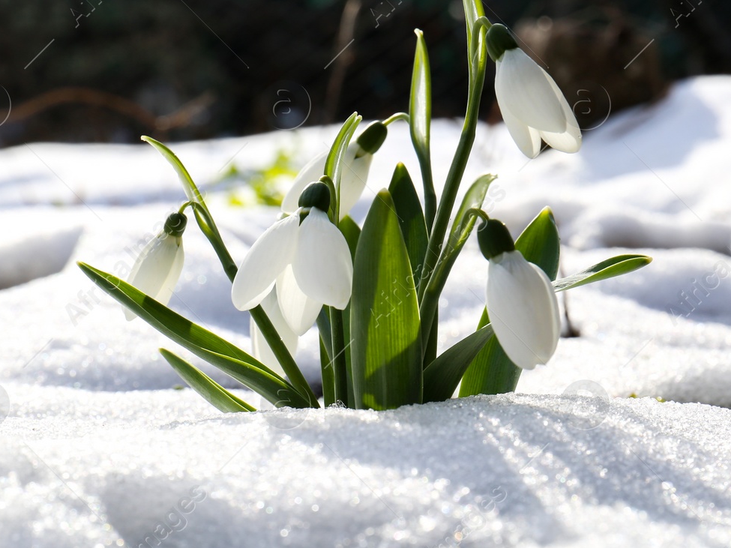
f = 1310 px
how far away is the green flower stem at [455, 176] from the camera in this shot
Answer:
Close to 22.1 cm.
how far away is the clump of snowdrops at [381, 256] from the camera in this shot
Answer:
Close to 21.8 cm.
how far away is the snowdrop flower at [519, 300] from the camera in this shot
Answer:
Close to 19.9 cm.
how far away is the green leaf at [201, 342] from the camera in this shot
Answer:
Close to 22.6 cm.
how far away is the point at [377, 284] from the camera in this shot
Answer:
Close to 21.9 cm.
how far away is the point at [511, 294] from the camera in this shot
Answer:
Close to 19.9 cm.
